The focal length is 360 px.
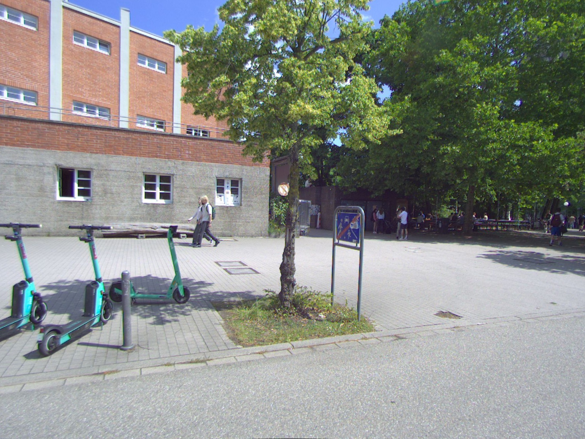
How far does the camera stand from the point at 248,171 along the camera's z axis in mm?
16290

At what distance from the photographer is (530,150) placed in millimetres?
16644

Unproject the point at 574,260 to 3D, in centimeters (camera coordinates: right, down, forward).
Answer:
(958, 133, 1224)

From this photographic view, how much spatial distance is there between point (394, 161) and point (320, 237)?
21.4 ft

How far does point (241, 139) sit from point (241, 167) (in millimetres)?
10345

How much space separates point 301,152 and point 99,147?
11.2 m

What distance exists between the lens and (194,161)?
50.2 feet

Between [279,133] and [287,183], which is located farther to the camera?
[279,133]

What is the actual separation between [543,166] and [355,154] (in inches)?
623

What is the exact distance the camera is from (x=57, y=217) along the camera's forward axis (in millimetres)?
13352

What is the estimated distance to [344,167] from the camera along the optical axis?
25008 millimetres

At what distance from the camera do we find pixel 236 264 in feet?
28.5

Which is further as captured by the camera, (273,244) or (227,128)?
(273,244)

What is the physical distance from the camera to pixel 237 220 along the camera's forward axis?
16164 millimetres

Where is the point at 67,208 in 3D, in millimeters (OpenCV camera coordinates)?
(-8435, -403, 13491)

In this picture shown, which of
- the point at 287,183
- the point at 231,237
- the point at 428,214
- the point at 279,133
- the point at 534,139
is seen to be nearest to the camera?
the point at 287,183

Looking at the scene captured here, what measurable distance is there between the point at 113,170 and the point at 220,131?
379 inches

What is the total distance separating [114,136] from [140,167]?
57.2 inches

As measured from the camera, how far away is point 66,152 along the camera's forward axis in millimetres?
13380

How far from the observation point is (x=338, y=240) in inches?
216

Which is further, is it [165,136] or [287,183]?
[165,136]

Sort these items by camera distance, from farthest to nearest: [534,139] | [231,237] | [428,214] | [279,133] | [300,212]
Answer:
[428,214] > [300,212] > [534,139] > [231,237] > [279,133]

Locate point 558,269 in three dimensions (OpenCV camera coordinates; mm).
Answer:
(7792, 1406, 10547)
